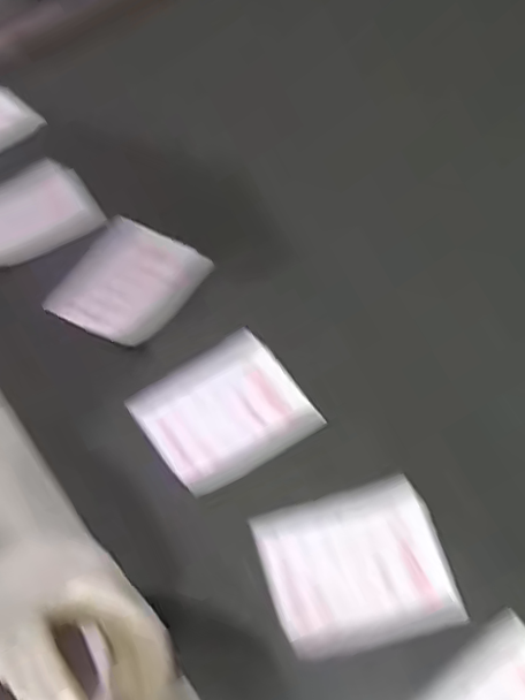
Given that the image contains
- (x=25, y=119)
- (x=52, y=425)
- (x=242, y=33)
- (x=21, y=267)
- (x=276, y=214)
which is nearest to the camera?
(x=52, y=425)

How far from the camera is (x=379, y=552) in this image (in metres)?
0.418

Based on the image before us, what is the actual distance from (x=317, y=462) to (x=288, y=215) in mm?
367

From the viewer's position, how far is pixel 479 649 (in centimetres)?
38.2

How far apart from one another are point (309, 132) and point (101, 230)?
0.888 ft

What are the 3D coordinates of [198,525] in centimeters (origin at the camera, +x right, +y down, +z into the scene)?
(-4.7, 13.0, 49.6)

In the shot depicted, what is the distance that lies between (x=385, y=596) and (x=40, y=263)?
38.2 cm

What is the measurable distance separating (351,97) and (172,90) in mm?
375

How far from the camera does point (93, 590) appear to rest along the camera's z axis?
336mm

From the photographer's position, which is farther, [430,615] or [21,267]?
[21,267]

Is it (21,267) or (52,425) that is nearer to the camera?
(52,425)

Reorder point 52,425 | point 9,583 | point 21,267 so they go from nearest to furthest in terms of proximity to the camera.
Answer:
point 9,583, point 52,425, point 21,267

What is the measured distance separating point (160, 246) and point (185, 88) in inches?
22.04

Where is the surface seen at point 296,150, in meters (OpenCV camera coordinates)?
(0.036, -0.214, 0.730)

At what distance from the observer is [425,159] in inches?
31.38

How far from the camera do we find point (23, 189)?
59.6 cm

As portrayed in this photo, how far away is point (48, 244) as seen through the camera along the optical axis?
0.579 meters

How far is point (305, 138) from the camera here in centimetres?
72.5

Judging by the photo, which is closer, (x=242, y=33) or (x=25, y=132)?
(x=25, y=132)

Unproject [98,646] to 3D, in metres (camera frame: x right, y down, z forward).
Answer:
(-0.081, 0.147, 0.329)

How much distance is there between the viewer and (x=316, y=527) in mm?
425

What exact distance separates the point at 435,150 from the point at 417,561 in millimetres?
537

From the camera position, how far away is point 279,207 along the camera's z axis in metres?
0.768
